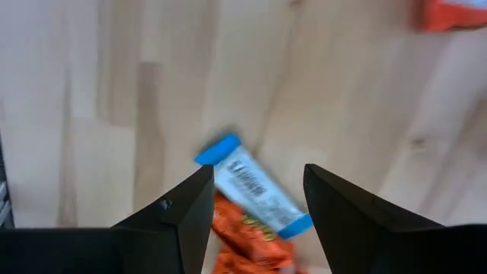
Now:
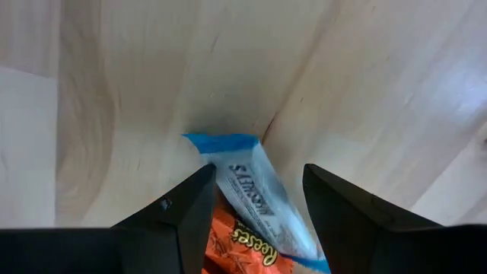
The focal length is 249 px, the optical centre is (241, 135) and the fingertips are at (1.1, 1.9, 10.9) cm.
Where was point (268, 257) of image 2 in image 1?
[268, 235]
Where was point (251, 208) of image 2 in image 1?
[248, 195]
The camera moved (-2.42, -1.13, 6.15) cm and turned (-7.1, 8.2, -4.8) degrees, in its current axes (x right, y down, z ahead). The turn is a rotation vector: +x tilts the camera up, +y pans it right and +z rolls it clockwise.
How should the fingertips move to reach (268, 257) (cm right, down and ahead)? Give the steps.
In image 1: (268, 235)
Lens distortion: small
With the camera's turn undone = (268, 235) rotated by (7.1, -8.2, 4.8) degrees = (225, 201)
Shift in y = 201 - 257 = -56 px
Pixels from centre = 201 - 135 = 66 px
Depth = (focal length * move down - pixels from centre * move ahead) / shift = (249 * (-1.13) - 66 * 6.15) / (-56) = (-281.37 - 405.9) / (-56) = -687.27 / (-56) = 12.3 cm
Right of the camera = (x - centre x) * depth / focal length = (268 - 241) * 12.3 / 249 = 1.3 cm
Down from the camera = (y - centre y) * depth / focal length = (257 - 135) * 12.3 / 249 = 6.0 cm
From the fingertips = (right, down, depth) - fingertips = (1.3, 6.0, 12.3) - (1.1, 1.9, 10.9) = (0.2, 4.1, 1.4) cm
Would the fingertips close on that exact spot? no
